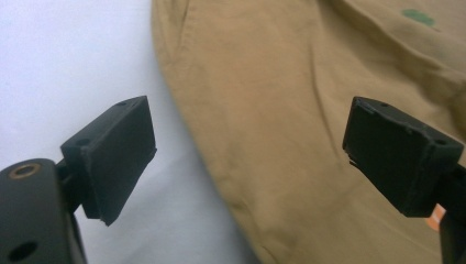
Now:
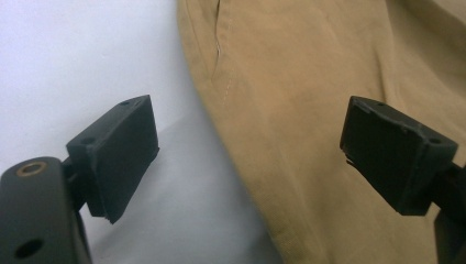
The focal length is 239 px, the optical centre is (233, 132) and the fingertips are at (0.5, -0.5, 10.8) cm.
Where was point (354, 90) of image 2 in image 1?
[292, 75]
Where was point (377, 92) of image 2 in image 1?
[310, 76]
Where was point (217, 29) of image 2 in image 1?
[183, 29]
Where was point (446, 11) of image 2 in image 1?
[360, 11]
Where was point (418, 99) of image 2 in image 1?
[344, 81]
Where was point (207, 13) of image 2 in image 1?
[175, 18]
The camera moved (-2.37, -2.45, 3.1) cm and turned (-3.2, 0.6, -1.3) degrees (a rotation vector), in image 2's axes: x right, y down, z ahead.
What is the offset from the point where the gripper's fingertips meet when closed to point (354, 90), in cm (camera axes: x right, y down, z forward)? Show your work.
Same point in image 1: (292, 75)
Lens distortion: small
Corrected for the turn = (292, 75) rotated by (3.2, -0.6, 1.3) degrees = (292, 62)
Parallax in x = 292 − 354 = -62 px
Pixels from centre = 292 − 233 = 59 px
Depth = (focal length × move right − pixels from centre × move ahead) / parallax = (239 × (-2.37) − 59 × 3.1) / (-62) = (-566.43 − 182.9) / (-62) = -749.33 / (-62) = 12.1 cm
Right of the camera = (x − centre x) × depth / focal length = (354 − 233) × 12.1 / 239 = 6.1 cm
Down from the camera = (y − centre y) × depth / focal length = (90 − 132) × 12.1 / 239 = -2.1 cm
From the fingertips = (right, down, depth) − fingertips = (6.1, -2.1, 12.1) − (0.5, -0.5, 10.8) = (5.6, -1.6, 1.3) cm
If I closed now, would that point be between the fingertips? no
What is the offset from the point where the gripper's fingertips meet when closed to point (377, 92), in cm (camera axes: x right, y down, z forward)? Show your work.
Same point in image 1: (310, 76)
Lens distortion: small
Corrected for the turn = (310, 76) rotated by (3.2, -0.6, 1.3) degrees = (310, 64)
Parallax in x = 310 − 377 = -67 px
Pixels from centre = 310 − 233 = 77 px
Depth = (focal length × move right − pixels from centre × move ahead) / parallax = (239 × (-2.37) − 77 × 3.1) / (-67) = (-566.43 − 238.7) / (-67) = -805.13 / (-67) = 12.0 cm
Right of the camera = (x − centre x) × depth / focal length = (377 − 233) × 12.0 / 239 = 7.2 cm
Down from the camera = (y − centre y) × depth / focal length = (92 − 132) × 12.0 / 239 = -2.0 cm
From the fingertips = (right, down, depth) − fingertips = (7.2, -2.0, 12.0) − (0.5, -0.5, 10.8) = (6.7, -1.5, 1.2) cm
If I closed now, would that point be between the fingertips? no
